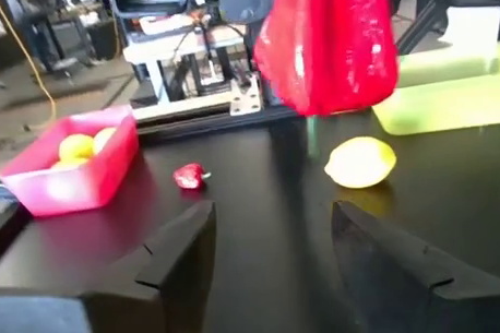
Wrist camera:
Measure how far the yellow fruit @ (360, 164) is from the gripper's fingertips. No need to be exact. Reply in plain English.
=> The separation between the fingertips and the yellow fruit @ (360, 164) measures 27 centimetres.
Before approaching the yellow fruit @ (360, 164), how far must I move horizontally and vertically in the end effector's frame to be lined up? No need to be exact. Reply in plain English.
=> To center the yellow fruit @ (360, 164) on the tool axis, the gripper moves 11 centimetres to the right and 7 centimetres down.
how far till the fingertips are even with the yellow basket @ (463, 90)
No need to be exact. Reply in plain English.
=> For the fingertips to be even with the yellow basket @ (463, 90), the arm must advance 31 centimetres.
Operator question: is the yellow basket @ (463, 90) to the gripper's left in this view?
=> No
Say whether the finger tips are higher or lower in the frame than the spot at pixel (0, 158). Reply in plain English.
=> In the frame, the finger tips appear lower than the spot at pixel (0, 158).
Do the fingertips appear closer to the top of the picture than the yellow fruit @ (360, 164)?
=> No.
